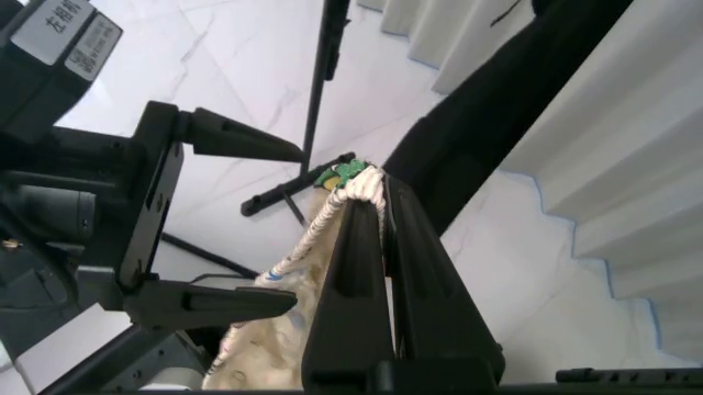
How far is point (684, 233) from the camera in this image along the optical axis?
92.0cm

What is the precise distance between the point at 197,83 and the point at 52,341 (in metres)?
0.962

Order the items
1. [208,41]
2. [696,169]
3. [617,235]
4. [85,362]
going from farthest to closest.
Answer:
[208,41], [617,235], [696,169], [85,362]

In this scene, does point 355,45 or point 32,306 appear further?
point 355,45

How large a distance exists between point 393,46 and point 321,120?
0.504 m

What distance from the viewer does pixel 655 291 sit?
102.3 centimetres

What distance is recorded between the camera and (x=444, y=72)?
1.314 metres

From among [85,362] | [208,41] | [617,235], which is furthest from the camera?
[208,41]

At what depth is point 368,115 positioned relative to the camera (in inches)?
50.42

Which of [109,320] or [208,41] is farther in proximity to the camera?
[208,41]

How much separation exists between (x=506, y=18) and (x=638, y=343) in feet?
3.584

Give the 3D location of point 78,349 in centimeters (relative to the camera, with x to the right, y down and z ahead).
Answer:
(-30.6, 17.2, 39.6)

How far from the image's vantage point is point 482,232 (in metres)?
1.165

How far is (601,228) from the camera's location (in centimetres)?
110.2

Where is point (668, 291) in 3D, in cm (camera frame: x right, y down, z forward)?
(91.8, 27.0, 100.5)

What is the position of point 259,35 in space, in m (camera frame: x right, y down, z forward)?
(-0.336, -0.611, 1.330)

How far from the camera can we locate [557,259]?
3.830 ft

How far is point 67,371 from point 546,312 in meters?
1.159

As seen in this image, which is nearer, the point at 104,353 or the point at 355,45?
the point at 104,353

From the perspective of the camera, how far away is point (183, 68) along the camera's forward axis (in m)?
1.183

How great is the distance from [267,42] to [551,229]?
122.5 centimetres

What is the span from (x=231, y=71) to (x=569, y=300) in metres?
1.348

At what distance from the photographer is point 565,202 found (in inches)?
45.72
